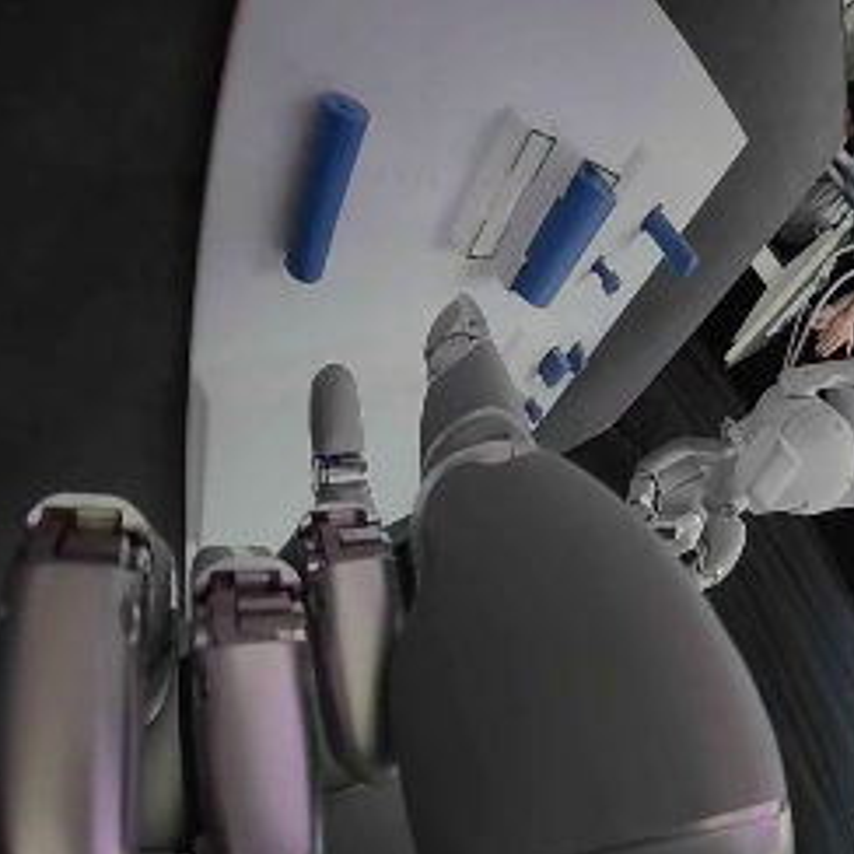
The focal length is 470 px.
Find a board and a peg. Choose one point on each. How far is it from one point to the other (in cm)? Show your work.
Board: at (449, 12), depth: about 11.8 cm
Peg: at (327, 187), depth: about 12.9 cm
Offset in the image plane: about 5.9 cm
Depth offset = 12.9 - 11.8 = 1.1 cm
Total distance = sqrt(offset in the image plane^2 + depth offset^2) = sqrt(5.9^2 + 1.1^2) = 6.0 cm
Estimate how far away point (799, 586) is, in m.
2.001
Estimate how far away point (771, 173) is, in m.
0.381
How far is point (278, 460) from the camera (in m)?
0.248
